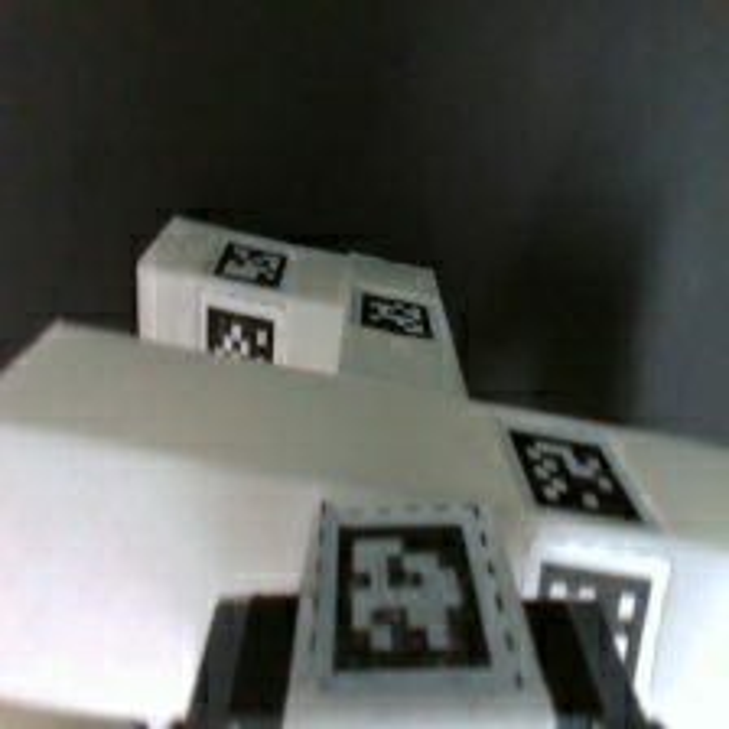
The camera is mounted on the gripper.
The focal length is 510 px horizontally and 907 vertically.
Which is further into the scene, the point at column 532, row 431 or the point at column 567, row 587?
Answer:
point at column 532, row 431
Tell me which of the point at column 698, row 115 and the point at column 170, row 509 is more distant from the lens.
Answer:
point at column 698, row 115
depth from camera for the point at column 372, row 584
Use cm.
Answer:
6.7
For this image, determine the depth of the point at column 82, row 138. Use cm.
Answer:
17.4
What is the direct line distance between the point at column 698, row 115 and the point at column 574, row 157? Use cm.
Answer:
4.2
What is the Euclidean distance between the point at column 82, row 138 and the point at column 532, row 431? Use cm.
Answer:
15.4
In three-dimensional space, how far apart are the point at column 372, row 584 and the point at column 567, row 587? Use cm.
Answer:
4.1
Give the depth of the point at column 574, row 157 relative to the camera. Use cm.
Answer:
17.6
